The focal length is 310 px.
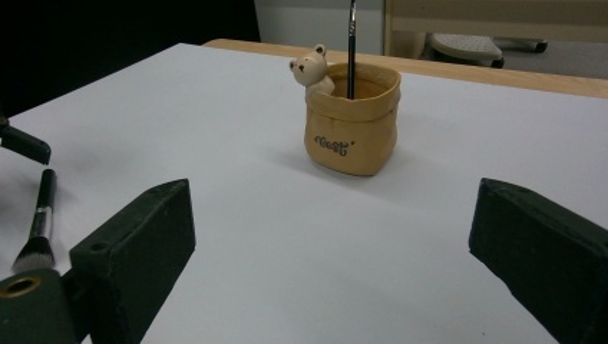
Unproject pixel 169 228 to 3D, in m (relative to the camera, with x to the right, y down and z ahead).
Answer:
(-0.034, 0.014, 0.078)

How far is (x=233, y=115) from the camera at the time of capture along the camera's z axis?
39.4cm

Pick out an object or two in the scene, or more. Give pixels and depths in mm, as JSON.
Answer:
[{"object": "thin brush", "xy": [352, 43], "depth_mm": 277}, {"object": "tan pot", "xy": [352, 122], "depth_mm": 240}]

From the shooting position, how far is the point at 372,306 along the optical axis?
0.616 ft

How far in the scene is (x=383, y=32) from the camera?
1.442 meters

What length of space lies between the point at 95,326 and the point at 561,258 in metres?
0.100

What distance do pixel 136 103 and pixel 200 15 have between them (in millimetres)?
1217

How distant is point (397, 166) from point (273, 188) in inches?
4.48

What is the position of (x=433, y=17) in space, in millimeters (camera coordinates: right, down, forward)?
(556, -656, 1318)

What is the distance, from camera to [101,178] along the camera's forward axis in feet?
1.071

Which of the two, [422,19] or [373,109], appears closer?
[373,109]

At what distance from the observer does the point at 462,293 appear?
0.612 feet

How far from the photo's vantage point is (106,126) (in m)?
0.416

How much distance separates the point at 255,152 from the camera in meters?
0.326

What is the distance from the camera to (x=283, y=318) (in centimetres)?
18.9

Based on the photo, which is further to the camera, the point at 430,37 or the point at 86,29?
the point at 430,37

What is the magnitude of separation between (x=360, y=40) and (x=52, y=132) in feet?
4.548

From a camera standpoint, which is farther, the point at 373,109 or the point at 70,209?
the point at 70,209
